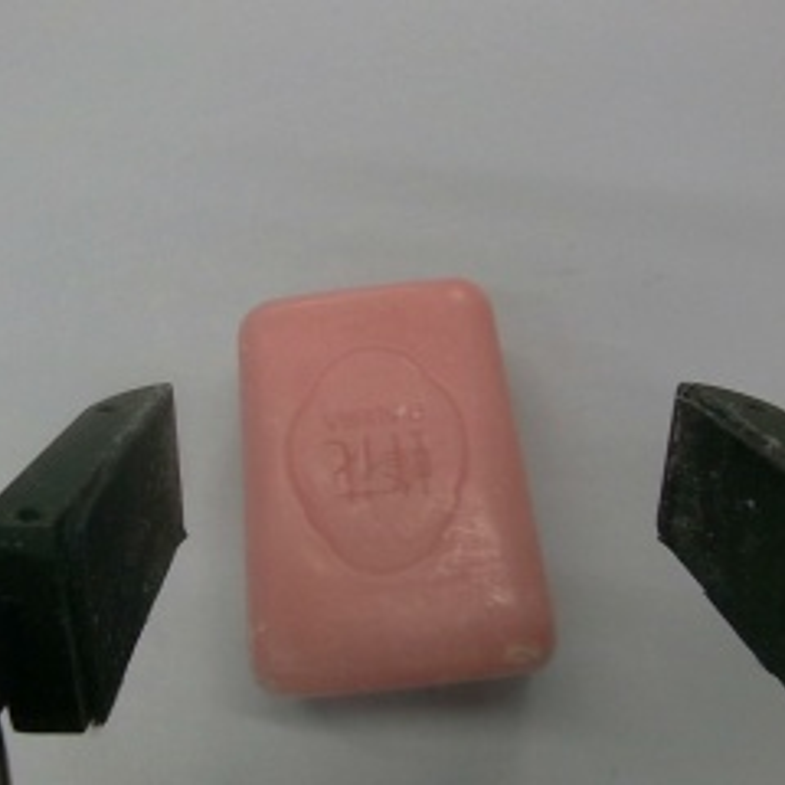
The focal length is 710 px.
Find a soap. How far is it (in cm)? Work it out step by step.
Pixel: (387, 482)
Opposite edges: (358, 288), (408, 687)
Span in the image = sqrt((408 - 358)^2 + (687 - 288)^2) = 402 px
Physical span ≈ 7.4 cm
Depth = focal length * physical span / span in the image = 710 * 7.4 / 402 = 13.1 cm
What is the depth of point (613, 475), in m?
0.150
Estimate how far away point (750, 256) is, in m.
0.166
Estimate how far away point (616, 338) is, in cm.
16.2
